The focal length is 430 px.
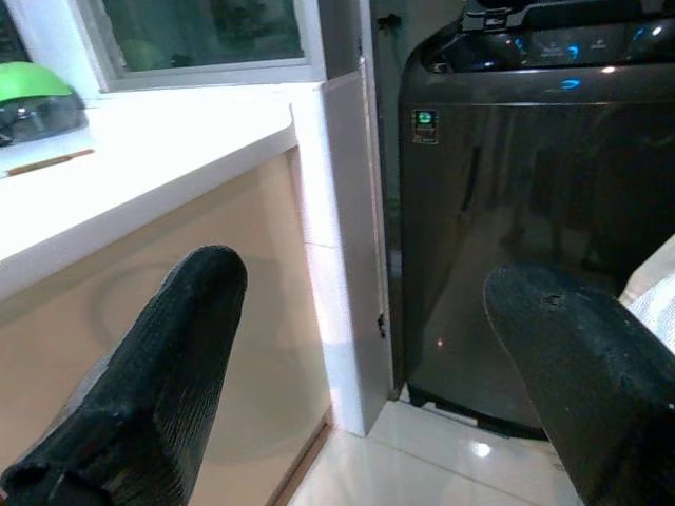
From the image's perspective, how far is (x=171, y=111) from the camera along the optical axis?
746 mm

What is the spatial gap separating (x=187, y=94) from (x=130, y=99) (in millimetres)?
155

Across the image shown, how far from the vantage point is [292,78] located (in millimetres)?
617

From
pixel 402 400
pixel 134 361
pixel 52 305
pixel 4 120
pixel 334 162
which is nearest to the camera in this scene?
pixel 134 361

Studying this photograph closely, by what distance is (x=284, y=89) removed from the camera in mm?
621

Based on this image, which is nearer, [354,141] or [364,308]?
[354,141]

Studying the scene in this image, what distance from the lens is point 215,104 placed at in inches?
27.14

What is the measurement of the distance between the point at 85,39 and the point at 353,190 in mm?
572

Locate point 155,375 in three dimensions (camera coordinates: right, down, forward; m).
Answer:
(-0.026, 0.018, 0.060)

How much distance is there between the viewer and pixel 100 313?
0.441 meters

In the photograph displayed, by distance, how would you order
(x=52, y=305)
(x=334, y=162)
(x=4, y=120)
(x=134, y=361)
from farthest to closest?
(x=4, y=120), (x=334, y=162), (x=52, y=305), (x=134, y=361)

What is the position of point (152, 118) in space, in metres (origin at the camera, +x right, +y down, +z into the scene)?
(-0.339, -0.237, 0.773)

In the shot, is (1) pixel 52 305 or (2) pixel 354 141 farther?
(2) pixel 354 141

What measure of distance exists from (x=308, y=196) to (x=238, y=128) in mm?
148

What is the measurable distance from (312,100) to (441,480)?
761 millimetres

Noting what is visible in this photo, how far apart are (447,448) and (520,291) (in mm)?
938

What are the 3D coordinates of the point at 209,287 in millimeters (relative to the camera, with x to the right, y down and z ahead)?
(-25, 7, 82)

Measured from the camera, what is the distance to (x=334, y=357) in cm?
85.2

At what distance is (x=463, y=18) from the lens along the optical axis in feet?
2.811

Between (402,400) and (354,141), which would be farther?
(402,400)

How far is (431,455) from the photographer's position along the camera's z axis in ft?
2.944

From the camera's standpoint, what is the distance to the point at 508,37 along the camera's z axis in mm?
823

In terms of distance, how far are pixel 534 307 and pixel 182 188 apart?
462 millimetres
